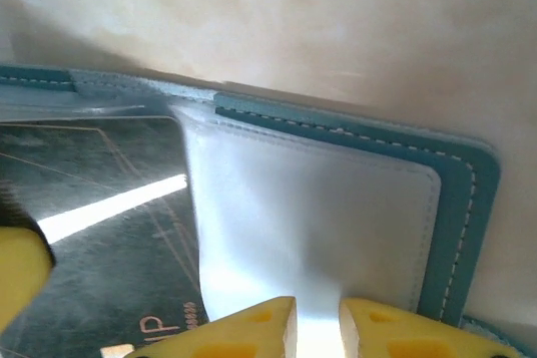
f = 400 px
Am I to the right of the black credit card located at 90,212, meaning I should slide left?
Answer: Yes.
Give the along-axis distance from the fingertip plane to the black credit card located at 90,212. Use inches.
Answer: 0.5 inches.
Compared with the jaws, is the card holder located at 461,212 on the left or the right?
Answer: Right.
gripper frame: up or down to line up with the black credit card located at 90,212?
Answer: Up.
